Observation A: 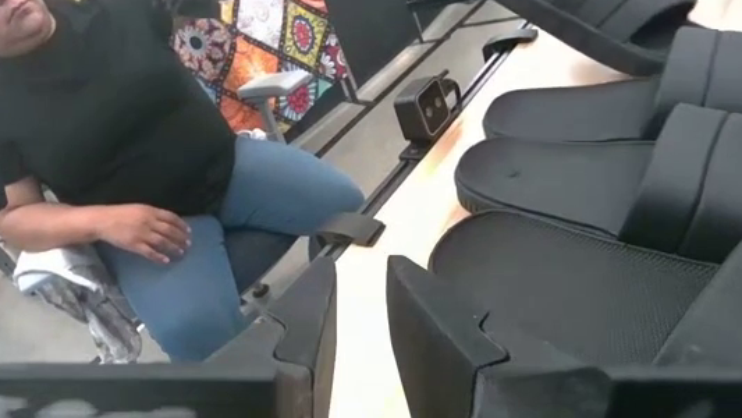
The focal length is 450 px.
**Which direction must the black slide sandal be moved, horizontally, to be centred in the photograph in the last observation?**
left

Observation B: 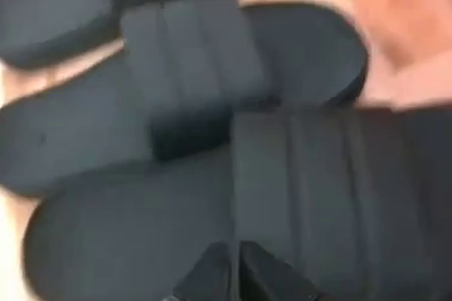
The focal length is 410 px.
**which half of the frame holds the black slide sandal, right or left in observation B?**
left

